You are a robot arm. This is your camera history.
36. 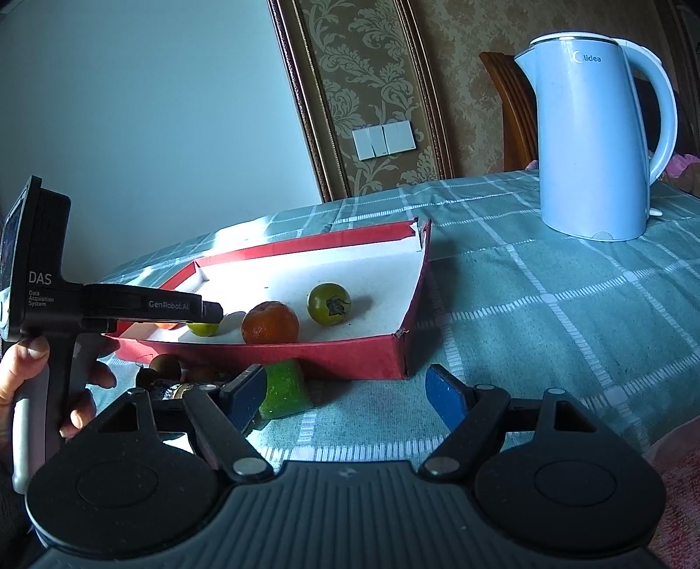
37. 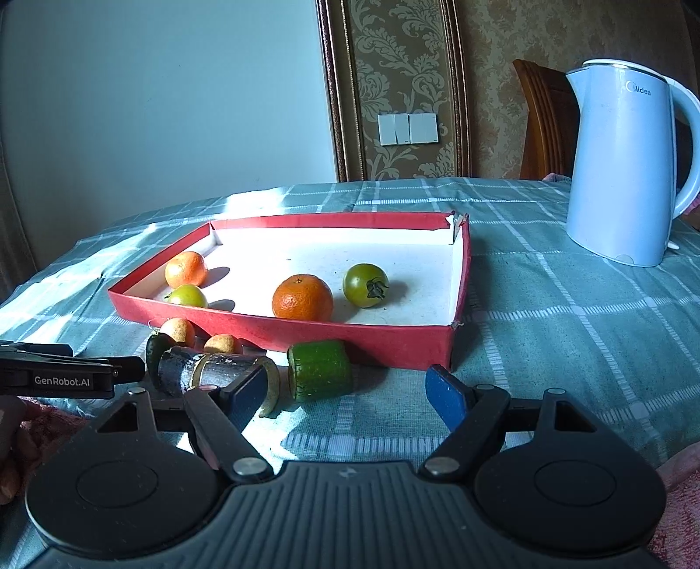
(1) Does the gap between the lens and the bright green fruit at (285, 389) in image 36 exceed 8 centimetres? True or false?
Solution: true
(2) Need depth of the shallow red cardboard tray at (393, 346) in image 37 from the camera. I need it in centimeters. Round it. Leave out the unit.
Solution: 18
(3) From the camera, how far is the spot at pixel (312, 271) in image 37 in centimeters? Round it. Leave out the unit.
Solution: 32
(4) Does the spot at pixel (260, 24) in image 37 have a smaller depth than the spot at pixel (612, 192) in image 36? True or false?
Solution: false
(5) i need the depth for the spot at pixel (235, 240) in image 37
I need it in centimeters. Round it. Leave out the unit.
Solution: 41
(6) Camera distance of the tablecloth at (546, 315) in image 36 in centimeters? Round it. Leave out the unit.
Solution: 20
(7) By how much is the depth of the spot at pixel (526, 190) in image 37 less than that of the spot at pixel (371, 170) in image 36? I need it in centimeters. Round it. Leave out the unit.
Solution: 35
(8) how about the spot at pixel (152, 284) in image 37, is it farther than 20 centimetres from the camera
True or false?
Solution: true
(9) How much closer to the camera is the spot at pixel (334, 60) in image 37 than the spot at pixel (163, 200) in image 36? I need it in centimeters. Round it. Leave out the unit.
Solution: 18
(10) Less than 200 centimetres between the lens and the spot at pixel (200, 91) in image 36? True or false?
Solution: true
